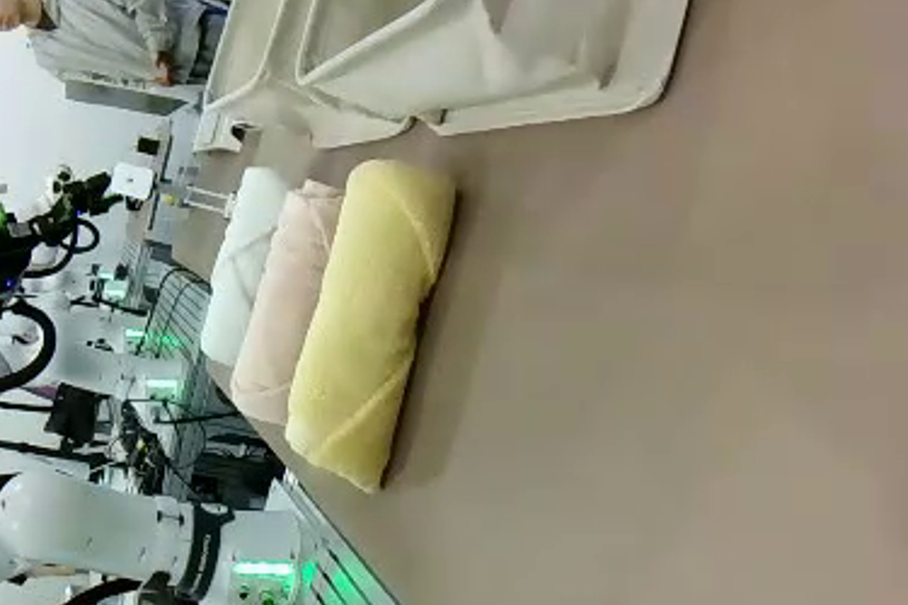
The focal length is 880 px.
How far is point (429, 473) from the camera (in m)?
0.563
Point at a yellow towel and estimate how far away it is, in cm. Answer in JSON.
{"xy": [393, 228], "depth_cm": 57.0}
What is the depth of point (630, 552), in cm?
37.0
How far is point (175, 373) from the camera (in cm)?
218.1
